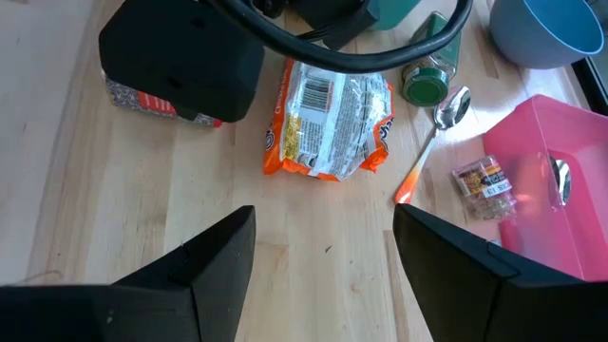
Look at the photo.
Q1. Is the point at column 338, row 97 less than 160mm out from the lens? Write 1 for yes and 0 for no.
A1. 0

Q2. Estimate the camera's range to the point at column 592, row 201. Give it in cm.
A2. 38.8cm

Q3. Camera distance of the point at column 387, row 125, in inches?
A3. 10.9in

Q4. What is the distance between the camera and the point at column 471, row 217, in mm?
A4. 314mm

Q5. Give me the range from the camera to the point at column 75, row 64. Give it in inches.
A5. 9.2in

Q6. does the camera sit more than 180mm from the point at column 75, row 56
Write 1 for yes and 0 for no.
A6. 1

